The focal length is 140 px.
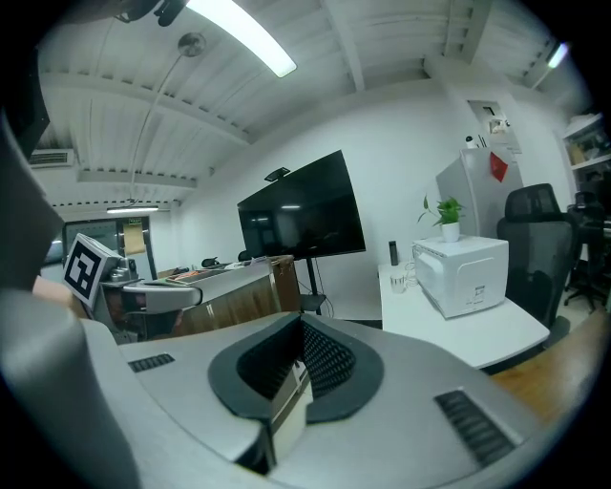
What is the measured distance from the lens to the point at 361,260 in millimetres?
1411

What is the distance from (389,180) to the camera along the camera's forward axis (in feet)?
3.93

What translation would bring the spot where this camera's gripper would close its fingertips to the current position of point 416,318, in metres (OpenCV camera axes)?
(0.478, 0.253, 0.340)

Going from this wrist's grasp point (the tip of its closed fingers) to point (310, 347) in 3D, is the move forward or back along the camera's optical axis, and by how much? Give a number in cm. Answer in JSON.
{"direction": "back", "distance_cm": 2.5}

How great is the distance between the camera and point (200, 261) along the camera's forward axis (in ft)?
9.60

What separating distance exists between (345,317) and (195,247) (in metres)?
3.42

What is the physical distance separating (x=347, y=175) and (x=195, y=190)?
3.43 m

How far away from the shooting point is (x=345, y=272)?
4.930 ft

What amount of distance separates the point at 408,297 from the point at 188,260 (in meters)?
4.41

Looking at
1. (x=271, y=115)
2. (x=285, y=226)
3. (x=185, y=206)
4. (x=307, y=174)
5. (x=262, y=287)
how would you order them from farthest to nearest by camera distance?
1. (x=185, y=206)
2. (x=271, y=115)
3. (x=285, y=226)
4. (x=307, y=174)
5. (x=262, y=287)

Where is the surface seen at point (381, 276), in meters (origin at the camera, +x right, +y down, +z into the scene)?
(0.631, 0.262, 1.013)

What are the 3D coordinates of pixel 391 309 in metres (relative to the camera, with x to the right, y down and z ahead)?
(0.428, 0.314, 0.569)

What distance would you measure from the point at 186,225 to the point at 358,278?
4.01 meters

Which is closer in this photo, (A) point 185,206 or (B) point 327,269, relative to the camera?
(B) point 327,269

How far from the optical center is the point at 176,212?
3.34 m

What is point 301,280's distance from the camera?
1770 millimetres

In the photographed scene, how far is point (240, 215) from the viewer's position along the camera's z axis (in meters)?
1.54

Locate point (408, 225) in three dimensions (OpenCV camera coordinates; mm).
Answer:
(1024, -159, 1171)

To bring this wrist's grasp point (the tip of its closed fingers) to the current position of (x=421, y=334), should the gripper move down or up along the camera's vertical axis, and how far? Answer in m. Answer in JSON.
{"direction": "down", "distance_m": 0.266}

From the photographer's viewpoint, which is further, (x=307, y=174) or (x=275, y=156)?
(x=275, y=156)

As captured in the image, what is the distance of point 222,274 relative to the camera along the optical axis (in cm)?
50.6

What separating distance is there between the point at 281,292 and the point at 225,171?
7.924 ft

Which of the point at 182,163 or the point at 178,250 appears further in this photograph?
the point at 178,250

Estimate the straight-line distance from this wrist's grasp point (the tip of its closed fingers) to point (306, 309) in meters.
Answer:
1.09

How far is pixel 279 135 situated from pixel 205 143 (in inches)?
47.46

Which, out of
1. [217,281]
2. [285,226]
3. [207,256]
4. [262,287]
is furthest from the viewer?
[207,256]

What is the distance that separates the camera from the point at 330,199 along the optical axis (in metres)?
0.95
